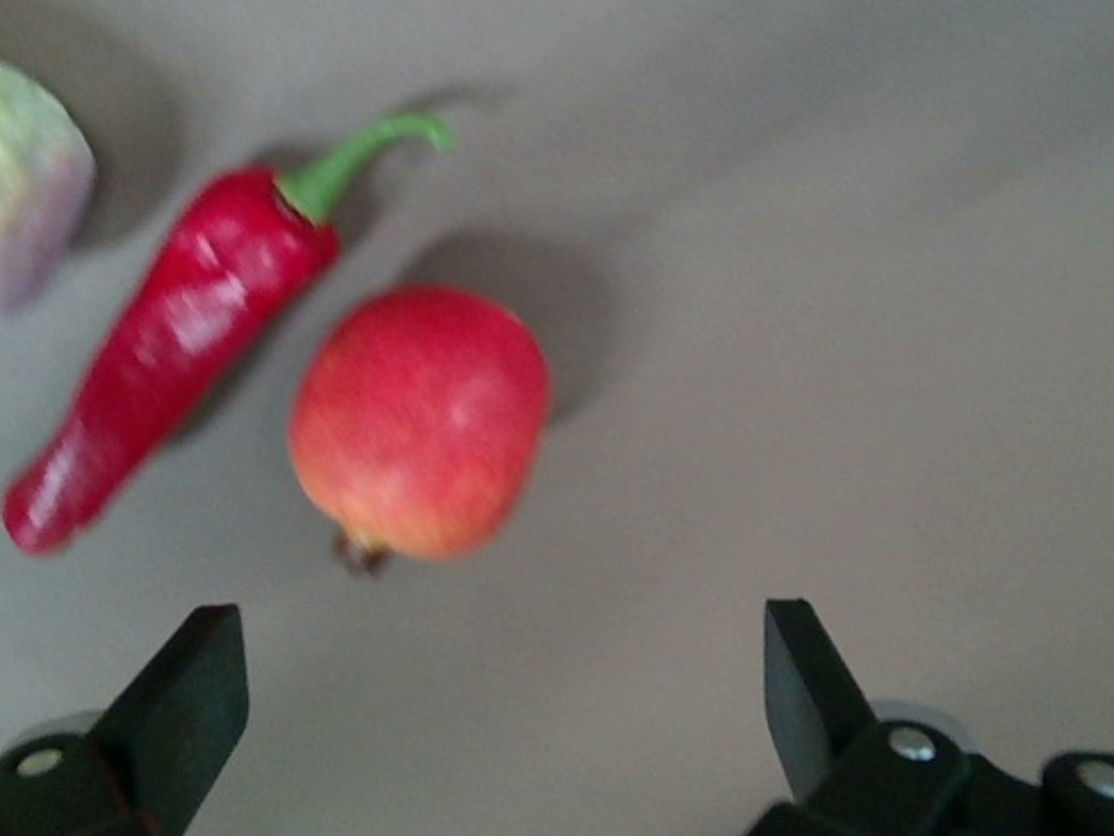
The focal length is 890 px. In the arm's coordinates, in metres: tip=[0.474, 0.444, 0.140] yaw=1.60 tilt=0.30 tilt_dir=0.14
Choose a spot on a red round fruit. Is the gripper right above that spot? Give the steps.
Red round fruit: pixel (420, 420)
Where the gripper would land: (509, 397)
Offset right in the image ≈ -0.023 m
Offset up in the image ≈ -0.003 m
Image right, in the arm's axes = (cos(yaw), sin(yaw)) = (cos(1.60), sin(1.60)) = (-0.029, 1.000)
Image up, in the arm's axes = (-sin(yaw), cos(yaw)) = (-1.000, -0.029)
Move = offset right * image right + offset up * image up = -0.023 * (-0.029, 1.000) + (-0.003) * (-1.000, -0.029) = (0.004, -0.023) m
Goal = tip + move = (0.474, 0.444) + (0.004, -0.023) = (0.478, 0.421) m
Length of the move = sqrt(0.004^2 + (-0.023)^2) = 0.023 m
Lined up (within 0.02 m)? 0.023 >= 0.02, so no
